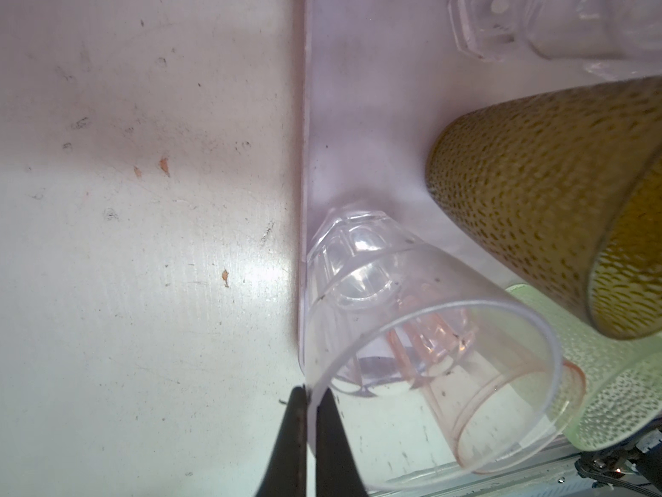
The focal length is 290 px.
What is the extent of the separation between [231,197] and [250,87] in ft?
0.160

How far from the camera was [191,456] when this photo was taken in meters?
0.209

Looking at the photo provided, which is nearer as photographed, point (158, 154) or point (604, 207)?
point (604, 207)

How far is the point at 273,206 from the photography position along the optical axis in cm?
15.0

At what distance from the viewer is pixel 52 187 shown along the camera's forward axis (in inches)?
4.63

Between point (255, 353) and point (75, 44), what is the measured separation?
0.559 ft

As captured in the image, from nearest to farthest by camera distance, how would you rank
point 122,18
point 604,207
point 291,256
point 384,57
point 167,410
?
point 604,207 < point 122,18 < point 384,57 < point 291,256 < point 167,410

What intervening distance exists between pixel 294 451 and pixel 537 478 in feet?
1.578

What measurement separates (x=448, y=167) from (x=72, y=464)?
29.1 cm

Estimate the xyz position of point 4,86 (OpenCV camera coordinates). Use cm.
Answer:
(-12.7, -5.9, 10.0)

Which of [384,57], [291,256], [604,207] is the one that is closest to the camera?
[604,207]

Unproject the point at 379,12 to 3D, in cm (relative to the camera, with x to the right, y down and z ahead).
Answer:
(2.1, -9.7, 12.8)

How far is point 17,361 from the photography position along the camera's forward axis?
0.143 m

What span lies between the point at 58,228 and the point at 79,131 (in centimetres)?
4.4

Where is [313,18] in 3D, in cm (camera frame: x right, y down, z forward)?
(-0.8, -9.1, 12.0)

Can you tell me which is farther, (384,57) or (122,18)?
(384,57)

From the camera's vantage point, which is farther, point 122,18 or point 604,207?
point 122,18

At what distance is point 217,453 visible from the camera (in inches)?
8.50

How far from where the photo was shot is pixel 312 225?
160 millimetres

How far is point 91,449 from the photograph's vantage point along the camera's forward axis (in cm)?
18.0

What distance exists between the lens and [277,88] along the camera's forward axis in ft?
0.421

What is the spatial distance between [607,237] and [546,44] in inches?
5.23

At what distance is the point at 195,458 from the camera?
21.1cm
